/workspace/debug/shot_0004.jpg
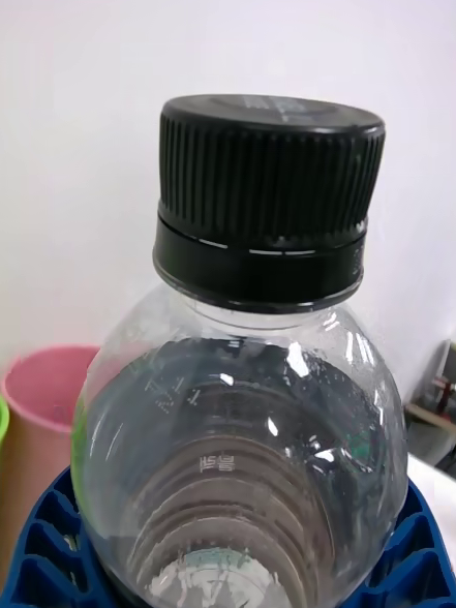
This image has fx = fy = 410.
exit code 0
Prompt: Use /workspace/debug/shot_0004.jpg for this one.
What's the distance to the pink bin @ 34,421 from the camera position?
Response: 28.7 cm

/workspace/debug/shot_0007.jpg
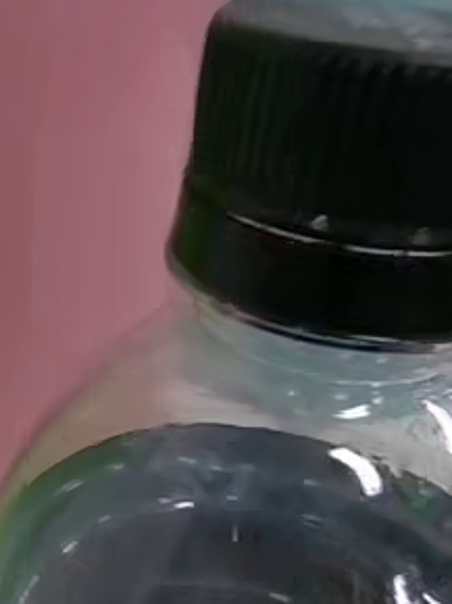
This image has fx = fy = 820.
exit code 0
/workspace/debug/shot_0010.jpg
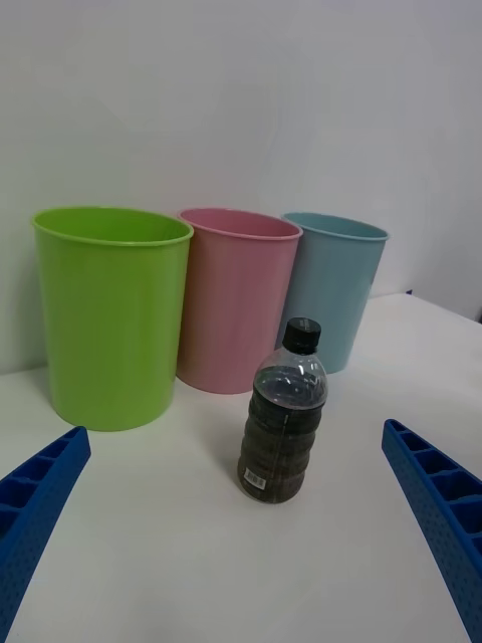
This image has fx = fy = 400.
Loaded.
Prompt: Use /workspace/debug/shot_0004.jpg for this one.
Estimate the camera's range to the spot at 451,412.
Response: 138.7 cm

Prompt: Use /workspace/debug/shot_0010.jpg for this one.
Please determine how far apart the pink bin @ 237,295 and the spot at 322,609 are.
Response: 31.8 cm

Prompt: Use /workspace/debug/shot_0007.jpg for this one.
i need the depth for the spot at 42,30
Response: 20.3 cm

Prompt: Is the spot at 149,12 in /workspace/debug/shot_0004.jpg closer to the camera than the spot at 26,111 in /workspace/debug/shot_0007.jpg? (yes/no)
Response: no

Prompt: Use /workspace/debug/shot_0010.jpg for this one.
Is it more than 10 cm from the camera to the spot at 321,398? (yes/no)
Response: yes

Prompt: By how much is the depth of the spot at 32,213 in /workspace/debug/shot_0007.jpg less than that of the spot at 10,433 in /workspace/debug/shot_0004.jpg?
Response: 7.2 cm

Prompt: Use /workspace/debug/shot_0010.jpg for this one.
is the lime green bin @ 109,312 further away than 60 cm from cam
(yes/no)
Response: no

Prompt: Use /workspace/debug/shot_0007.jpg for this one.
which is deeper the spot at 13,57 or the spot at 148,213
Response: the spot at 148,213

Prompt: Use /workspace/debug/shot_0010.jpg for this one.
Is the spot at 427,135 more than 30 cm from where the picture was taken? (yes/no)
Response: yes

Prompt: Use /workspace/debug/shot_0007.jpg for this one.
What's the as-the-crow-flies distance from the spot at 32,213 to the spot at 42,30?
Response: 4.8 cm

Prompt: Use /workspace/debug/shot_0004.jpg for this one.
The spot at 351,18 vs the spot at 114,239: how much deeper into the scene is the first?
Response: 13.1 cm

